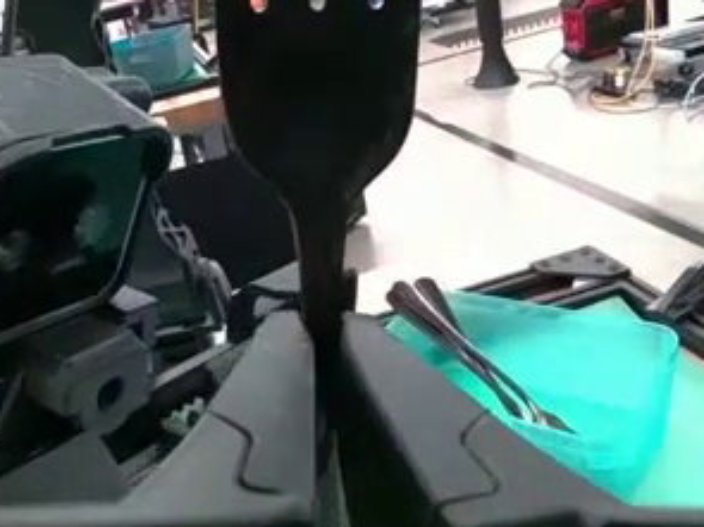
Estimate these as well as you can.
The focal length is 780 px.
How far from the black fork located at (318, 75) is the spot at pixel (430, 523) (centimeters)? Around 5.5 centimeters, point to point.
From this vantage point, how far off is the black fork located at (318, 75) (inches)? 3.7 inches, roughly.
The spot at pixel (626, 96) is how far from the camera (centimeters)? Roughly 387.6 centimeters.
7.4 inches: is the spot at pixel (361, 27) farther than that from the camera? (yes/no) No.
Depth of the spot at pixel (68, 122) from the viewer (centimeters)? 14.6 centimeters, roughly.
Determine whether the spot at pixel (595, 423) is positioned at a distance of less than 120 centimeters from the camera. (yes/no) Yes.
